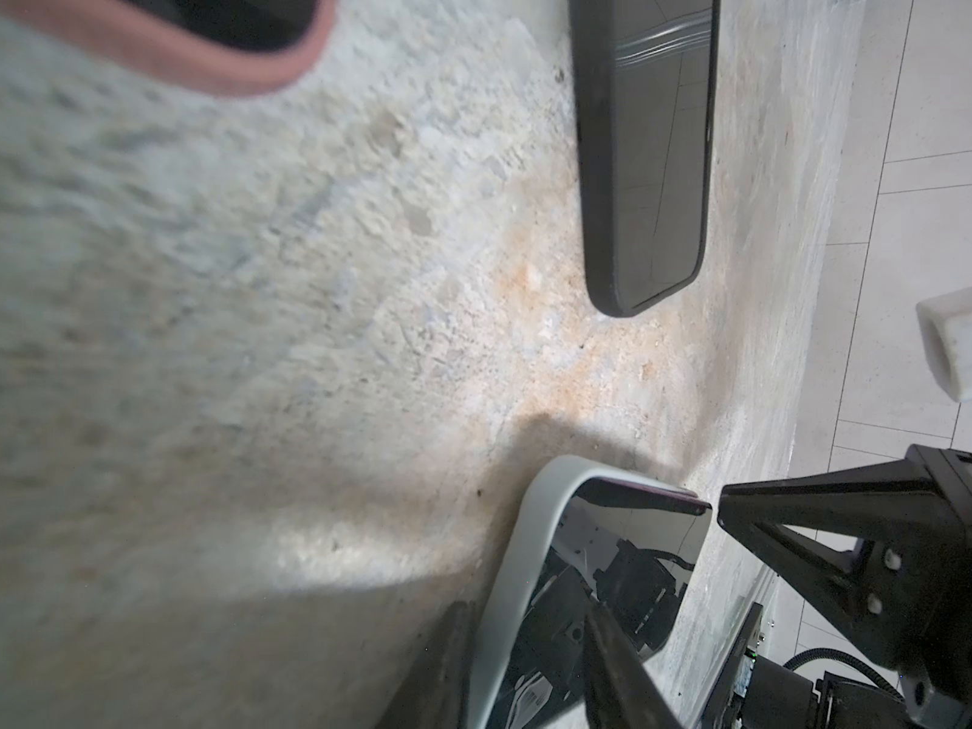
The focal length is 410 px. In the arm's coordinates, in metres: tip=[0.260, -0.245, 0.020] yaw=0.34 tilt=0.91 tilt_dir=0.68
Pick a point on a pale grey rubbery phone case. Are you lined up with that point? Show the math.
Pale grey rubbery phone case: pixel (522, 554)
Where the gripper would land, going straight down: (520, 620)
Offset right in the image ≈ 0.004 m
Offset up in the image ≈ 0.012 m
Image right, in the arm's axes = (cos(yaw), sin(yaw)) = (cos(0.34), sin(0.34)) = (0.943, 0.333)
Image up, in the arm's axes = (-sin(yaw), cos(yaw)) = (-0.333, 0.943)
Move = offset right × image right + offset up × image up = 0.004 × (0.943, 0.333) + 0.012 × (-0.333, 0.943) = (0.000, 0.013) m
Goal = tip + move = (0.260, -0.245) + (0.000, 0.013) = (0.260, -0.232) m
Length of the move = √(0.000² + 0.013²) = 0.013 m
Lined up (within 0.02 m)? 0.013 < 0.02, so yes
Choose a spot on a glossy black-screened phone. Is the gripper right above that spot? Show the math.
Glossy black-screened phone: pixel (630, 536)
Where the gripper would land, going straight down: (520, 620)
Offset right in the image ≈ 0.050 m
Offset up in the image ≈ -0.001 m
Image right, in the arm's axes = (cos(yaw), sin(yaw)) = (cos(0.34), sin(0.34)) = (0.943, 0.333)
Image up, in the arm's axes = (-sin(yaw), cos(yaw)) = (-0.333, 0.943)
Move = offset right × image right + offset up × image up = 0.050 × (0.943, 0.333) + (-0.001) × (-0.333, 0.943) = (0.047, 0.016) m
Goal = tip + move = (0.260, -0.245) + (0.047, 0.016) = (0.307, -0.229) m
Length of the move = √(0.047² + 0.016²) = 0.050 m
Lined up (within 0.02 m)? 0.050 ≥ 0.02, so no
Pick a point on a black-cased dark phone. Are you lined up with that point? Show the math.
Black-cased dark phone: pixel (646, 158)
Where the gripper would land, going straight down: (520, 620)
Offset right in the image ≈ 0.054 m
Offset up in the image ≈ 0.106 m
Image right, in the arm's axes = (cos(yaw), sin(yaw)) = (cos(0.34), sin(0.34)) = (0.943, 0.333)
Image up, in the arm's axes = (-sin(yaw), cos(yaw)) = (-0.333, 0.943)
Move = offset right × image right + offset up × image up = 0.054 × (0.943, 0.333) + 0.106 × (-0.333, 0.943) = (0.016, 0.118) m
Goal = tip + move = (0.260, -0.245) + (0.016, 0.118) = (0.276, -0.127) m
Length of the move = √(0.016² + 0.118²) = 0.119 m
Lined up (within 0.02 m)? 0.119 ≥ 0.02, so no
